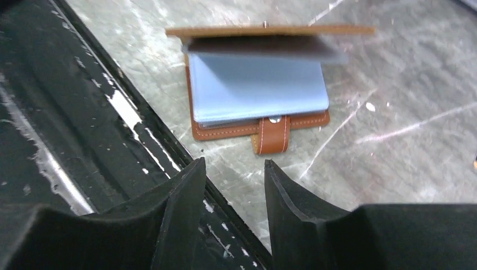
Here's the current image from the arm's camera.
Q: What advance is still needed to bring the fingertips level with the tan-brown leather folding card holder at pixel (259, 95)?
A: 4.9 cm
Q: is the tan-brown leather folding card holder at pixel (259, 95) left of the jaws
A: nope
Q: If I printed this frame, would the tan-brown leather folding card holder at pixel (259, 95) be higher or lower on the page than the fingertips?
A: higher
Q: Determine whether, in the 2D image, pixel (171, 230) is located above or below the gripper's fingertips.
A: below
